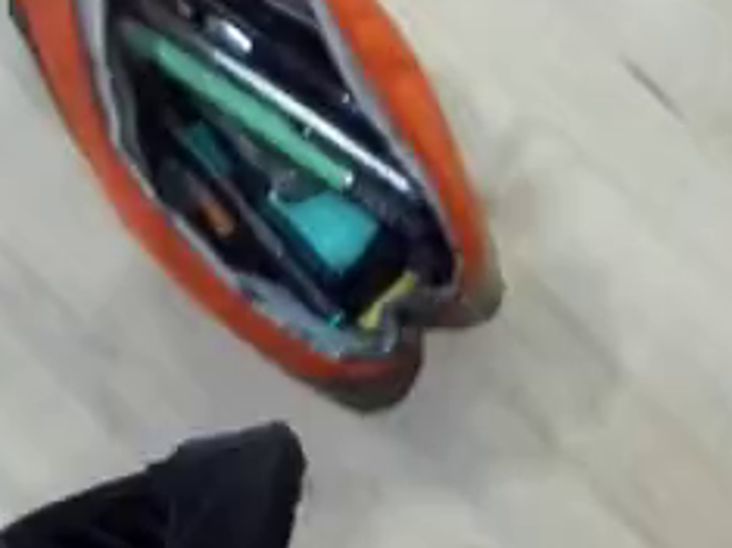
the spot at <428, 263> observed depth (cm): 41
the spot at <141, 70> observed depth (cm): 45
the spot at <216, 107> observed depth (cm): 44
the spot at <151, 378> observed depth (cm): 46
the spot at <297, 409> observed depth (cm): 45
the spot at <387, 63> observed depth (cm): 39
